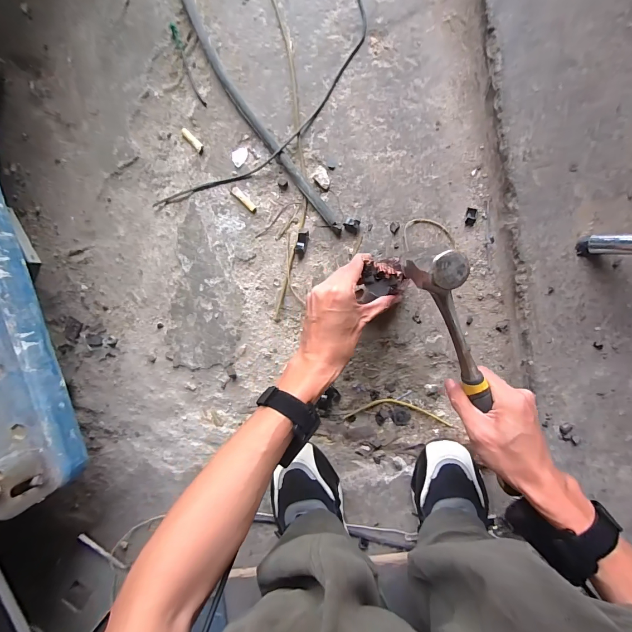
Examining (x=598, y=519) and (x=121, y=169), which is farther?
(x=121, y=169)

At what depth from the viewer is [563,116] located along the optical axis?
37.8 centimetres

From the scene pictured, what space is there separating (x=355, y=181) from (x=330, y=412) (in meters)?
0.349

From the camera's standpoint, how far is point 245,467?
11.88 inches

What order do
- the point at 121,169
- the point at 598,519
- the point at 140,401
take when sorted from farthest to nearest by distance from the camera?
the point at 140,401 → the point at 121,169 → the point at 598,519

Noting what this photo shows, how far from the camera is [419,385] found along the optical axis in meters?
0.498

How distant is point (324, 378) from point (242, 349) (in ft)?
0.626

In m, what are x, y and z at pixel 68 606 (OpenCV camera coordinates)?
(-0.391, 0.463, 0.540)

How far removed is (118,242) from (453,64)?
21.04 inches

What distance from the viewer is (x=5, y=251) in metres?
0.382

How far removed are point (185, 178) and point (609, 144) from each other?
55.4 centimetres

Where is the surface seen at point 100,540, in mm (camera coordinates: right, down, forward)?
(-352, 370, 554)

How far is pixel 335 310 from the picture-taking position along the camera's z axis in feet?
1.156

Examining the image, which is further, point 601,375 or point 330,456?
point 330,456

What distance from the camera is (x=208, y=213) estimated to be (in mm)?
480

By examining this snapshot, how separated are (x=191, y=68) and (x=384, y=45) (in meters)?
0.267

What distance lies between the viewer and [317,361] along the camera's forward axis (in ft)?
1.177

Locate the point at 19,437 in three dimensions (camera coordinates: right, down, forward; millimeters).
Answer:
(-346, 143, 402)

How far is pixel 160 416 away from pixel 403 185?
0.506 meters

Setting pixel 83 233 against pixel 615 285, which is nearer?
pixel 615 285

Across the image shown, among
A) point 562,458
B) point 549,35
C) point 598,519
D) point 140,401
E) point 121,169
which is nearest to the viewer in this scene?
point 598,519

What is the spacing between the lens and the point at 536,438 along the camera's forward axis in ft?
1.019

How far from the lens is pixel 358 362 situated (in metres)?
0.498
